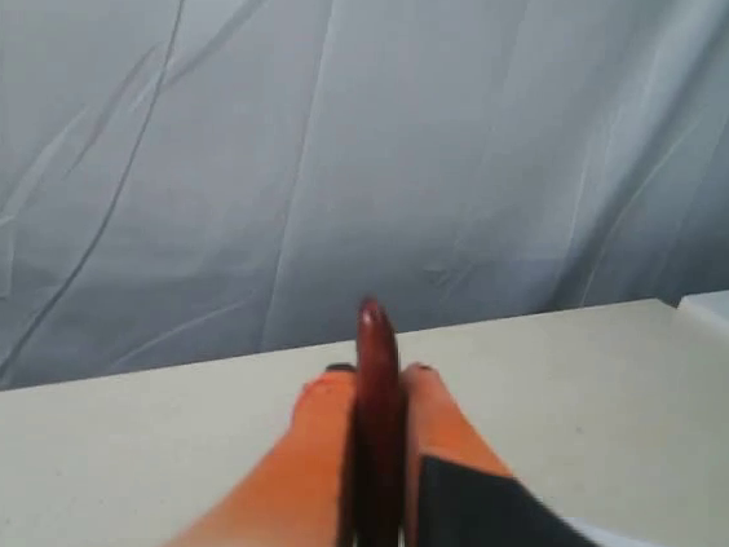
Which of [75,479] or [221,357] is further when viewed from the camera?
[221,357]

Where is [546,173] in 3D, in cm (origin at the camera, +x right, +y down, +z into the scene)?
(23.5, -12.9, 81.5)

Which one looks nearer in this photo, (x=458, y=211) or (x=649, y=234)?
(x=458, y=211)

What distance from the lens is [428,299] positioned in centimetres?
80.7

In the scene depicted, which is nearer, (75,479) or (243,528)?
(243,528)

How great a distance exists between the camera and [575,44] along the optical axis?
74.0 cm

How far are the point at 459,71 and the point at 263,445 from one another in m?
0.434

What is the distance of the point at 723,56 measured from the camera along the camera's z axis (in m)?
0.896

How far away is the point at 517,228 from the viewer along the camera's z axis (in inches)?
32.83

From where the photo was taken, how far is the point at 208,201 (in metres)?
0.589

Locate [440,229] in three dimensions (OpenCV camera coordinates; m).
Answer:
(0.091, -0.053, 0.761)

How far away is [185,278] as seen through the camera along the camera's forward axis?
613mm

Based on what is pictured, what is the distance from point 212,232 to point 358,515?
1.826 feet

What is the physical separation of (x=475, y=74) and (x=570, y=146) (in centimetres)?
20.6

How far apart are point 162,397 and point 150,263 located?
0.521 ft

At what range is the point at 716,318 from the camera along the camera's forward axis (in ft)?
2.862

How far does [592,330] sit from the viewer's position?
30.23 inches

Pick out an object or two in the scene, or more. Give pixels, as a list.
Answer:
- wrist-view wooden spoon (378, 463)
